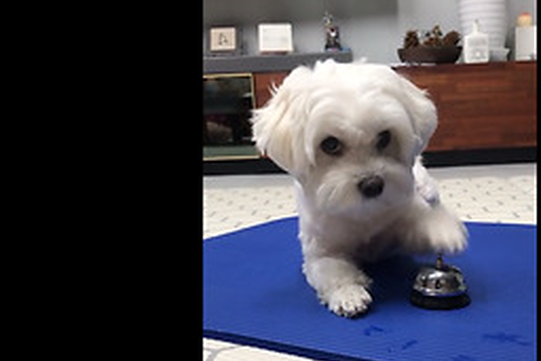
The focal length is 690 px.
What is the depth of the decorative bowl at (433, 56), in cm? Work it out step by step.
Edges: (398, 56), (460, 54)
Physical size ≈ 38.6 cm
Apparent size = √((460 - 398)² + (56 - 54)²) = 62 px
Depth = focal length × physical size / apparent size = 690 × 38.6 / 62 = 429.6 cm
